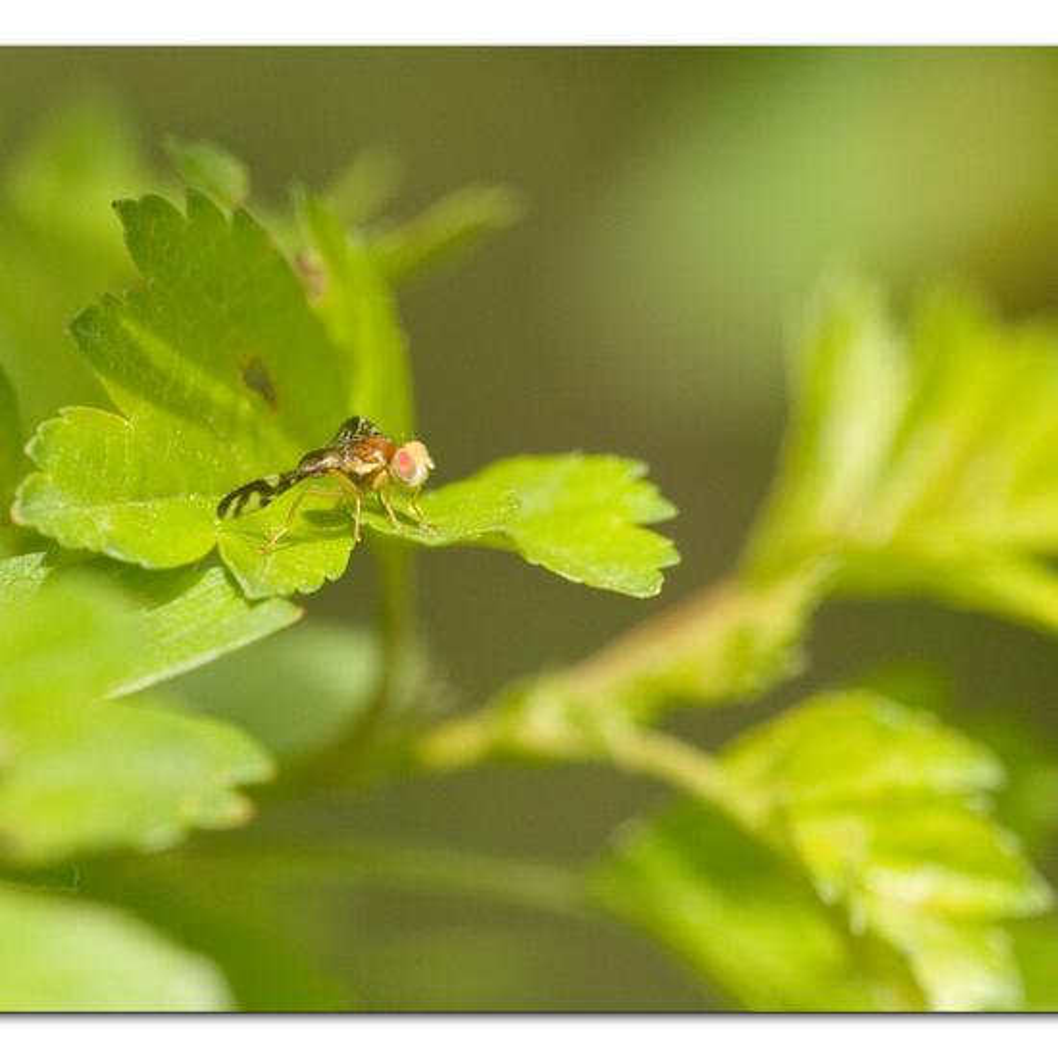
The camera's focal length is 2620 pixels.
Distance of the green stem located at (389, 668) from the lens? Answer: 3.2in
How far from the camera would you say the fly located at (345, 468) is? Answer: 2.8in
